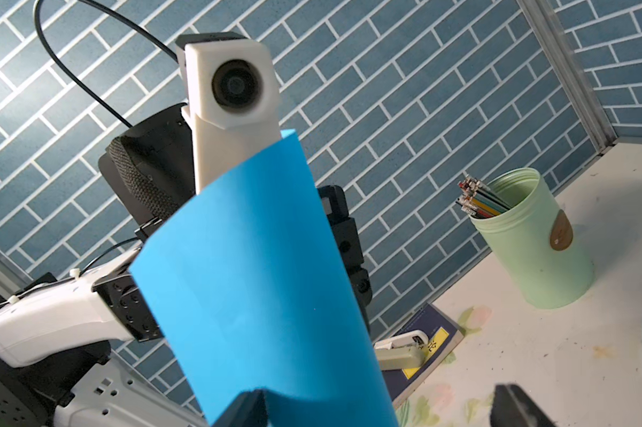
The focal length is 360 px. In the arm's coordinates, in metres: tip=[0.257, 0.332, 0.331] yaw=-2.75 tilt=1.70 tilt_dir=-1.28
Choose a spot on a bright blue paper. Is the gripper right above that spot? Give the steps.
Bright blue paper: at (205, 278)
Going straight down, the gripper lands at: (384, 417)
Offset right in the picture ≈ -0.017 m
Offset up in the picture ≈ 0.006 m
Picture right, in the arm's axes = (cos(yaw), sin(yaw)) = (cos(-2.75), sin(-2.75)) = (-0.924, -0.382)
Picture up, in the arm's axes = (-sin(yaw), cos(yaw)) = (0.382, -0.924)
Move = offset right × picture right + offset up × picture up = -0.017 × (-0.924, -0.382) + 0.006 × (0.382, -0.924) = (0.018, 0.001) m
Goal = tip + move = (0.257, 0.332) + (0.018, 0.001) = (0.275, 0.333) m
Distance to move = √(0.018² + 0.001²) = 0.018 m
Lined up (within 0.02 m)? 0.018 < 0.02, so yes
